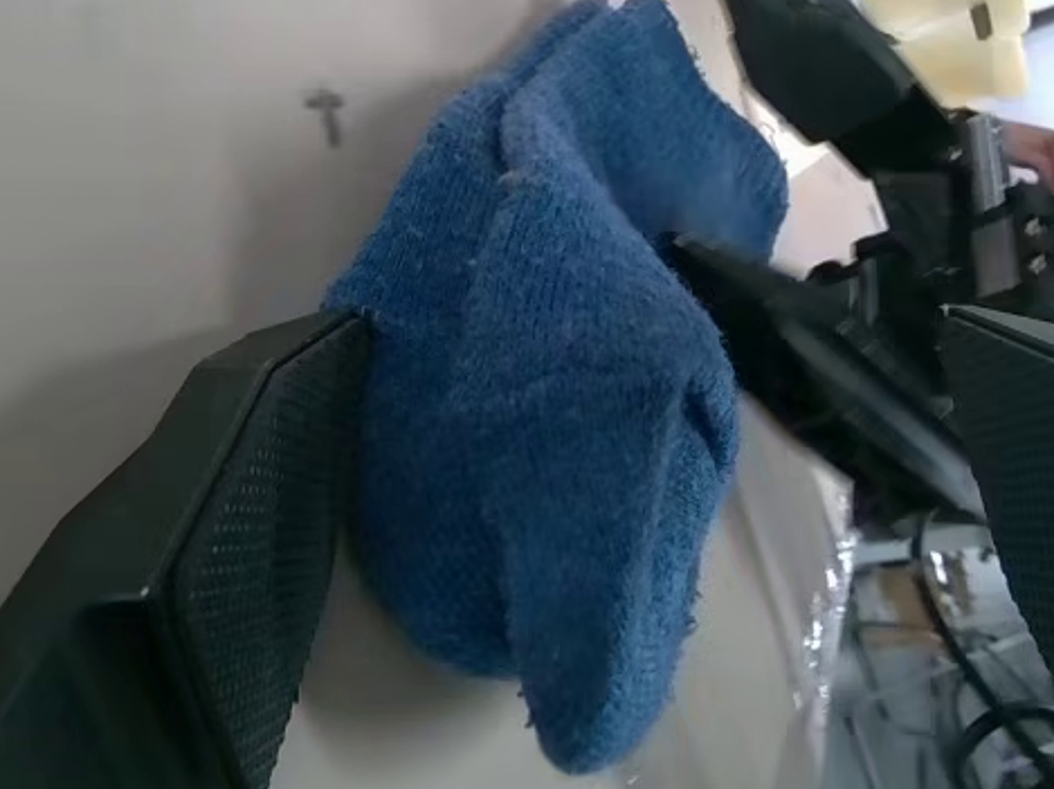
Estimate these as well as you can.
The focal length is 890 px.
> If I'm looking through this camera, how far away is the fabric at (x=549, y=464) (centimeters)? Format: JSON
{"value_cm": 9.4}
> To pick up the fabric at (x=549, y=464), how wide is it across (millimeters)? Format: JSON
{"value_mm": 41}
